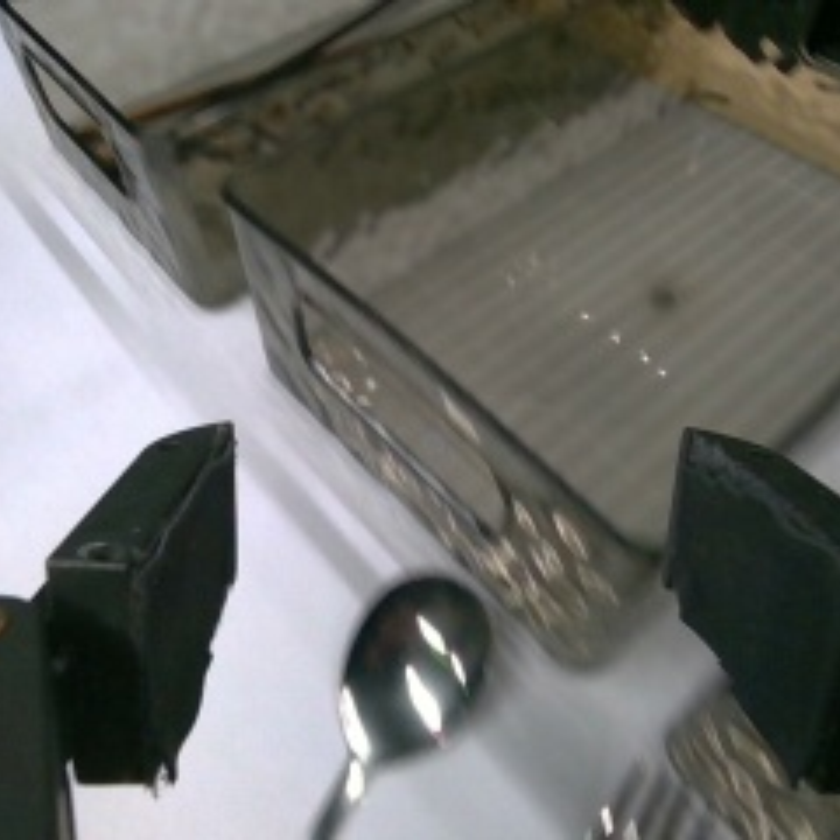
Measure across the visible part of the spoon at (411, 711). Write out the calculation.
Actual size: about 3.2 cm
Endpoints: (342, 700), (466, 720)
Apparent size = sqrt((466 - 342)^2 + (720 - 700)^2) = 126 px
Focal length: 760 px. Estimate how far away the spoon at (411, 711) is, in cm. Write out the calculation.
Distance = focal length * actual size / apparent size = 760 * 3.2 / 126 = 19.3 cm
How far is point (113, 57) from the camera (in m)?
0.355
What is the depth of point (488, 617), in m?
0.195
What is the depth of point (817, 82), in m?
0.317
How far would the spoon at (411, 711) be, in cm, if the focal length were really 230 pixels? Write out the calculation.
Distance = focal length * actual size / apparent size = 230 * 3.2 / 126 = 5.8 cm
